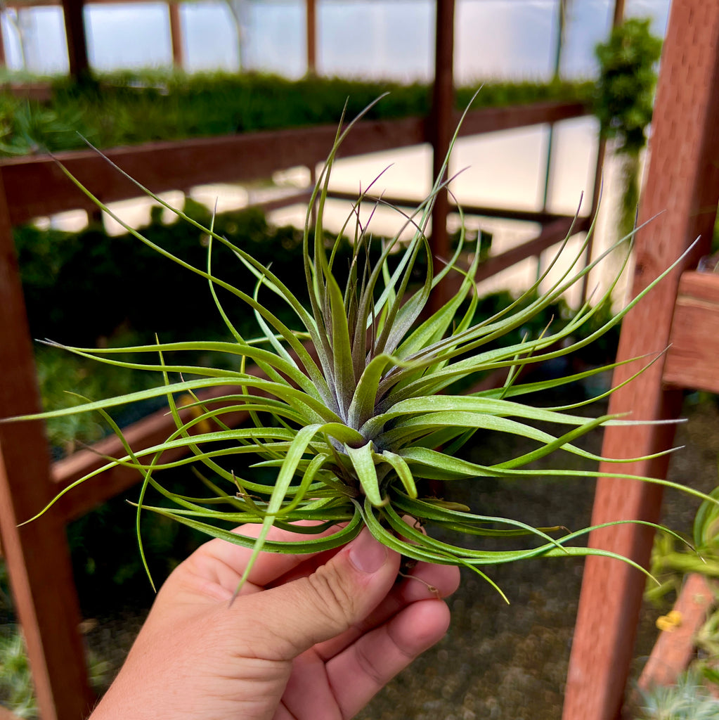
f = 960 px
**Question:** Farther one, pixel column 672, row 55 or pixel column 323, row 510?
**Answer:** pixel column 672, row 55

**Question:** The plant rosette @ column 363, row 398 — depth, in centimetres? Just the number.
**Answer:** 31.5

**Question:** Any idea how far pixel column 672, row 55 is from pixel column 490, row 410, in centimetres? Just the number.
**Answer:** 20.0

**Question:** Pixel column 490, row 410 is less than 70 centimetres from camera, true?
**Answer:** yes

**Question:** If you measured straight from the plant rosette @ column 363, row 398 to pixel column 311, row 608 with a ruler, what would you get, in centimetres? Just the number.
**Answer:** 8.4

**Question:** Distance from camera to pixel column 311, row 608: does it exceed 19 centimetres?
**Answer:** yes

